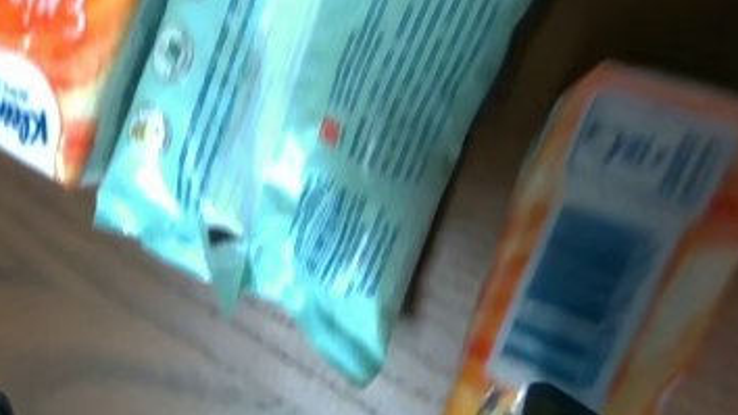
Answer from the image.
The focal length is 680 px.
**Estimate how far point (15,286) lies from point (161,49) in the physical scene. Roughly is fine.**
10 cm

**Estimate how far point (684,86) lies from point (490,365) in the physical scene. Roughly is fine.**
5 cm

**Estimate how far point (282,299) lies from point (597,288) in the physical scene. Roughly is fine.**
8 cm

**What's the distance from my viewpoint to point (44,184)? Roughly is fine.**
19 cm

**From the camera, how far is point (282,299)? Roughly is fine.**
16 cm

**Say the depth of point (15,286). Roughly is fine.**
19 cm

